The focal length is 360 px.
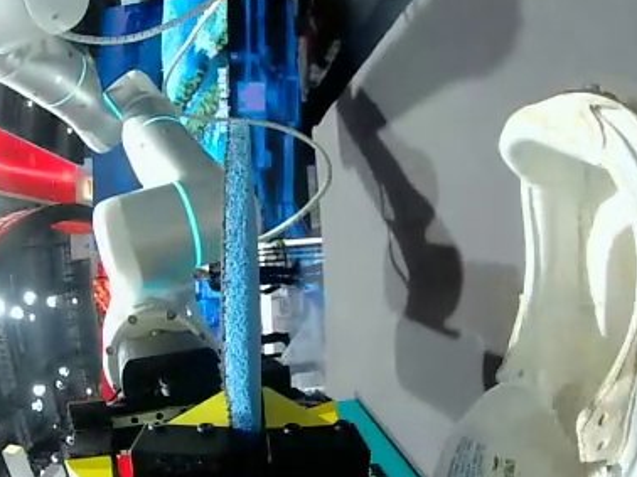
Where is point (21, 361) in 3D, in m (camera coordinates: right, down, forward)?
(-4.200, 1.737, 3.559)

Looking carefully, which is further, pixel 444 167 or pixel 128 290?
pixel 444 167

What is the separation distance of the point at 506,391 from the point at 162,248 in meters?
0.31

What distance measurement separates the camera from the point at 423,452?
0.40 m

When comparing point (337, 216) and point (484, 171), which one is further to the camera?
point (337, 216)

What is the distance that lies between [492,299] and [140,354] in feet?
0.98

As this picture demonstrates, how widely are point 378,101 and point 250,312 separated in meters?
0.49

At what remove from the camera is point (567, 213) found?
14.3 cm

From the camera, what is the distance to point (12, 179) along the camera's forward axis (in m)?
3.40

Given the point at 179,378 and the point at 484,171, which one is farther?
the point at 484,171

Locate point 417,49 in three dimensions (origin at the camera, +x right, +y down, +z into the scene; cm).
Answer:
(12.8, -23.0, 38.4)

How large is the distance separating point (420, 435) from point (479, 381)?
16.3 centimetres

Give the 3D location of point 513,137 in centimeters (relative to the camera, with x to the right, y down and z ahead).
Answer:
(7.9, -4.1, 12.4)

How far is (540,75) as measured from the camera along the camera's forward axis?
215 millimetres

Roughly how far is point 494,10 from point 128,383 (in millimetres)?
399

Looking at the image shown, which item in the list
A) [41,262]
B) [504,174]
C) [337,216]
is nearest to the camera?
[504,174]

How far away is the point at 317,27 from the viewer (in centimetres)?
303.7

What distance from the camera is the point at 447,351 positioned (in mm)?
375

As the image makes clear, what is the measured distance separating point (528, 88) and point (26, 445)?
6.06 meters

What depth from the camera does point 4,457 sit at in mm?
2541

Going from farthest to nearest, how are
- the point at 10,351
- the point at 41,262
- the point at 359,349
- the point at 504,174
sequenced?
the point at 41,262, the point at 10,351, the point at 359,349, the point at 504,174

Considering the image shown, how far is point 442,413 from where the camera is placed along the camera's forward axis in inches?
14.72

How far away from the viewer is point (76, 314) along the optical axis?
490.2 centimetres
